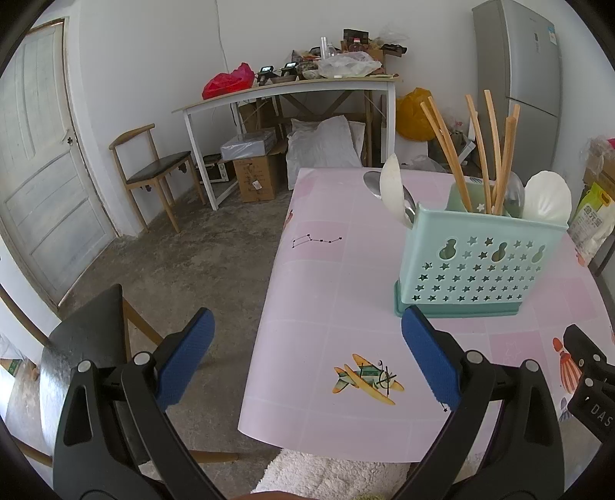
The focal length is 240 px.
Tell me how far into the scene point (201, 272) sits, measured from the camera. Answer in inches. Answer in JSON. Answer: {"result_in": 41.5}
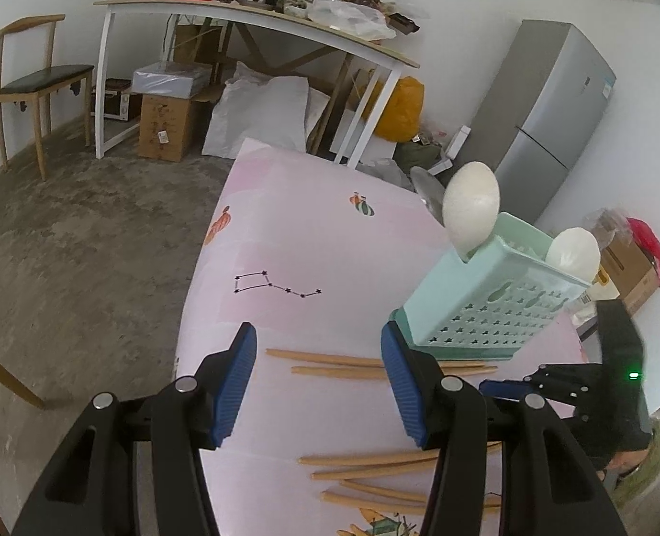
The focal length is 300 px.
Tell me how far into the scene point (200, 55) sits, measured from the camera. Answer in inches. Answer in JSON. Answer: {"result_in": 49.7}
